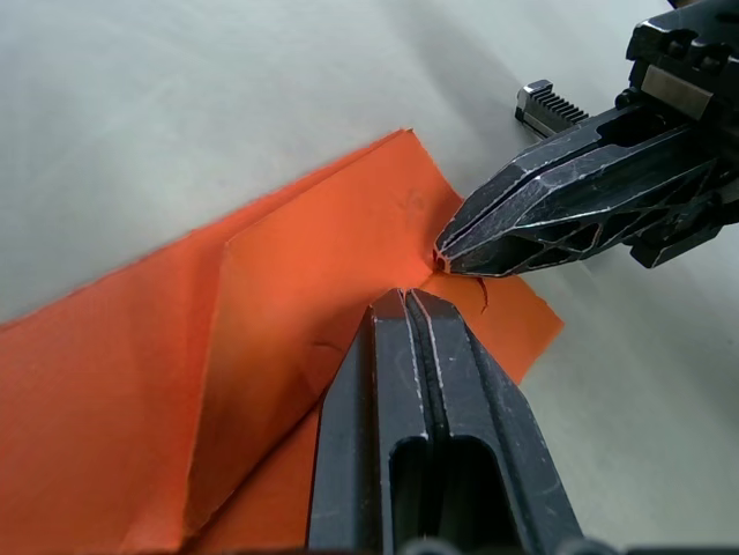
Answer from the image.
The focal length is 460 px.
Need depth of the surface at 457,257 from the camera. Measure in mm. Close to 113 millimeters.
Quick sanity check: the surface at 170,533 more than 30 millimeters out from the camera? yes
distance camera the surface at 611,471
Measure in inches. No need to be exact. It's roughly 5 inches from the lens.
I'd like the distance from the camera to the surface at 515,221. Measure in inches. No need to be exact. The surface at 515,221 sits about 4 inches away.
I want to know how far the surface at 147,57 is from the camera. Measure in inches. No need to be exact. 4 inches.
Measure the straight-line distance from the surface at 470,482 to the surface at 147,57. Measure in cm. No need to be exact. I get 12 centimeters.
